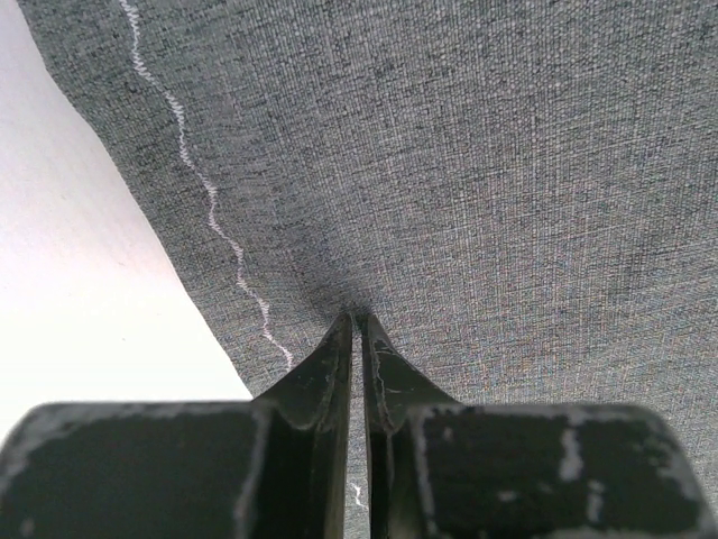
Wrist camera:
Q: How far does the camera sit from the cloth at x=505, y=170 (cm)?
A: 11.8 centimeters from the camera.
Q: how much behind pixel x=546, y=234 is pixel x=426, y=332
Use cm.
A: 2.4 centimeters farther.
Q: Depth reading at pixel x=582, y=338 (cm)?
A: It's roughly 15.1 centimeters from the lens.
